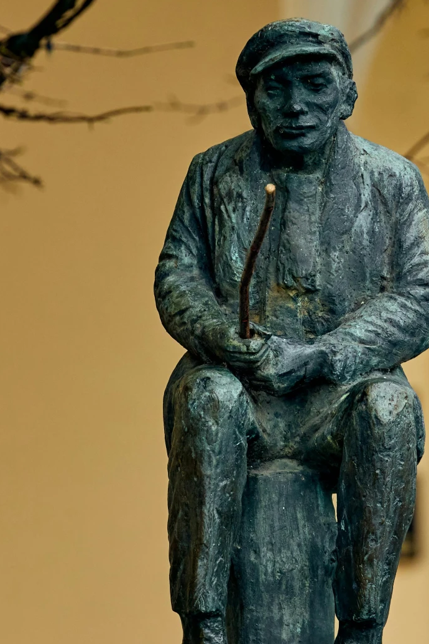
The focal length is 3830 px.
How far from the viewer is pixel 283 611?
6365 mm

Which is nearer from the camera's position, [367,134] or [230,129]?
[230,129]

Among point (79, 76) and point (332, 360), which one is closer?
point (332, 360)

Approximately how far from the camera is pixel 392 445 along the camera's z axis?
6184 mm

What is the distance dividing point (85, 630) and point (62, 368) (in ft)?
2.80

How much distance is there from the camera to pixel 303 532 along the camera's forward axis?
6.41 metres

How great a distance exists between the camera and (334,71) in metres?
6.44

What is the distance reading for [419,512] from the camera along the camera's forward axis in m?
16.3

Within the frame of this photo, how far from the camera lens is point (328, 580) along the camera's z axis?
644 cm

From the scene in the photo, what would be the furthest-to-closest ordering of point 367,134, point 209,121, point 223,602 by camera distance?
1. point 367,134
2. point 209,121
3. point 223,602

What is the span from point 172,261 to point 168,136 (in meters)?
6.00

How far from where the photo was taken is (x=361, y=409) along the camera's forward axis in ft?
20.4

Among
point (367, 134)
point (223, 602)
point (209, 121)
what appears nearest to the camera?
point (223, 602)

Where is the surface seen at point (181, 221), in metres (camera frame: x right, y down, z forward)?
(-0.06, -0.17, 6.70)

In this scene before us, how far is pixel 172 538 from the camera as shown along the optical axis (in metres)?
6.22

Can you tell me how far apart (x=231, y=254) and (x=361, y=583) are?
66cm

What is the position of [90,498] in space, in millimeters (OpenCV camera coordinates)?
(-401, 569, 12436)

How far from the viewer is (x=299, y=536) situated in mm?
6404

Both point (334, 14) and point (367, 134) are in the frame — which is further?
point (367, 134)

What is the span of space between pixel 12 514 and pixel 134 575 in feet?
1.46

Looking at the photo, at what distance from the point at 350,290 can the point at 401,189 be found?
232mm

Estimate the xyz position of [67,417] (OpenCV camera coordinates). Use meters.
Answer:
(-0.48, 0.31, 12.49)

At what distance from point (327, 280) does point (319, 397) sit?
8.6 inches
